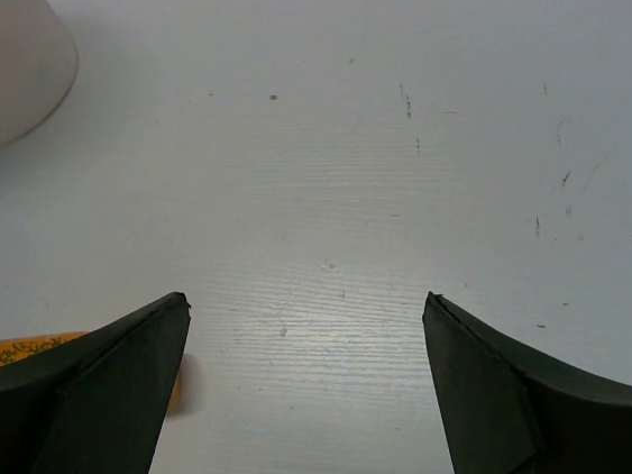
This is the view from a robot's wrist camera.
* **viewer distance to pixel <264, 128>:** 362 mm
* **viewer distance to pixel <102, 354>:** 93 mm
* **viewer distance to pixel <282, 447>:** 264 mm
